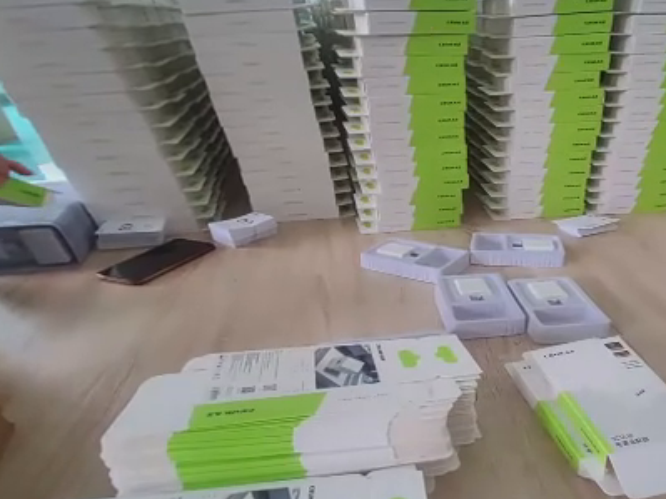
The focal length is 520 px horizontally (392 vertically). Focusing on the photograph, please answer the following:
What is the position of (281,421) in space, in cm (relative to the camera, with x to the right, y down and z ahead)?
(-3.4, 15.5, 35.1)

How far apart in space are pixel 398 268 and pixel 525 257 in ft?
0.63

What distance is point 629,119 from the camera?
2.610 ft

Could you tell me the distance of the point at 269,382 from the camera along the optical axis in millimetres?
407

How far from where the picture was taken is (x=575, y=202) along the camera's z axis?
88.1 cm

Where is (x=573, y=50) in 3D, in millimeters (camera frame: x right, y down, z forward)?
(351, -385, 745)

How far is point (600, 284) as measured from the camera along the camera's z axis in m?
0.65

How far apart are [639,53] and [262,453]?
859mm

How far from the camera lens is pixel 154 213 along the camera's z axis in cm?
96.4

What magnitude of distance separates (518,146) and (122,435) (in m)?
0.76

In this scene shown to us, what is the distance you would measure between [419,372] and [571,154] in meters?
0.65

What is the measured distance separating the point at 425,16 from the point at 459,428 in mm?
667

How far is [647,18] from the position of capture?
72.1 centimetres

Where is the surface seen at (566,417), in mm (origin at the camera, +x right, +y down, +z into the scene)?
(188, 181, 376)

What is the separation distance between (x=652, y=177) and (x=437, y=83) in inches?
17.43

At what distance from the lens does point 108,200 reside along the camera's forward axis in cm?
94.4

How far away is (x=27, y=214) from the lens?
35.24 inches

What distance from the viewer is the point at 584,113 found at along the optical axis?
789 millimetres
